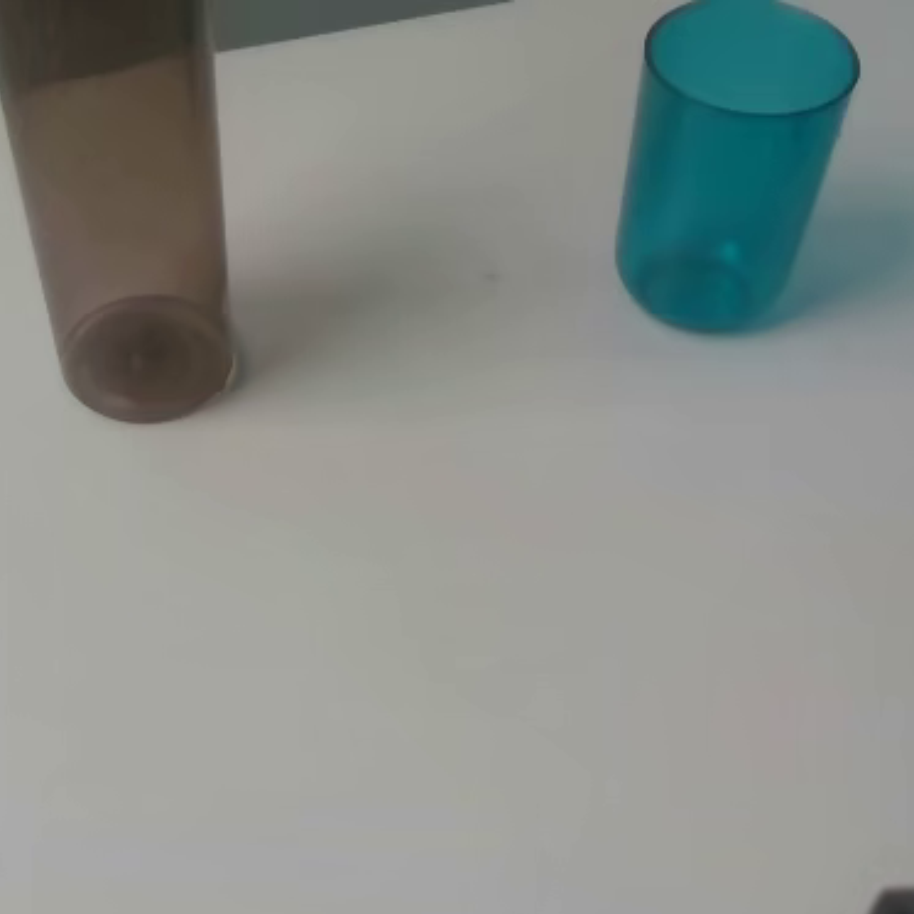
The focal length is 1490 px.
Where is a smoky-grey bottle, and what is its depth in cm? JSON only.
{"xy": [109, 207], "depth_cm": 44.7}
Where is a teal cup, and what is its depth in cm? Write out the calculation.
Position in the image: (733, 165)
Endpoints: (633, 132), (816, 193)
Span in pixels = sqrt((816 - 633)**2 + (193 - 132)**2) = 193 px
True span ~ 6.4 cm
Depth = focal length * true span / span in pixels = 1490 * 6.4 / 193 = 49.4 cm
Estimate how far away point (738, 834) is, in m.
0.414
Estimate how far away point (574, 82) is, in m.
0.647
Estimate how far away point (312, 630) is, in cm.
45.6
